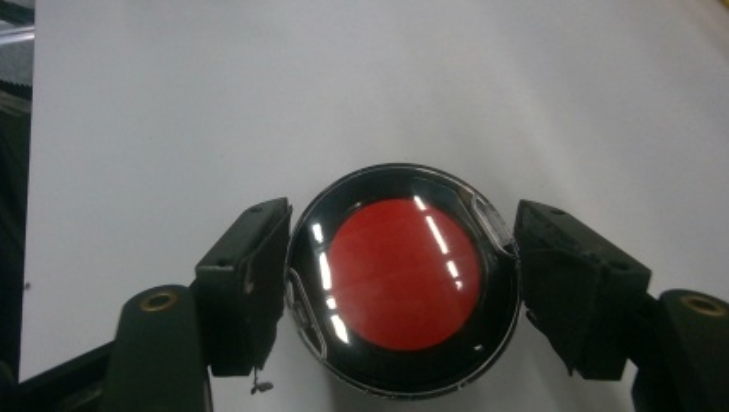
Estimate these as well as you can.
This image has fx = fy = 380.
For the log: distance between the point at [587, 265] and the point at [480, 186]? Measure in cm. Answer in a sentence.
=> It's about 8.5 cm.
Estimate the distance from the camera to the point at [441, 369]. Measure in cm. Answer in a sentence.
=> That's 7.8 cm.
How much farther from the viewer is the point at [200, 153] than the round red-centred case at [404, 278]? Measure in cm. Answer in a sentence.
=> The point at [200, 153] sits 7.5 cm further back.
how much further is the point at [18, 224] than the point at [435, 187] from the cam
Measure in cm. Tell me briefly.
=> Looks like 6.4 cm.
Taking depth into account, what's the distance between the worktop at [344, 84] and the round red-centred case at [404, 278]? Measure in cm. Tell me briefly.
=> Around 11.7 cm.
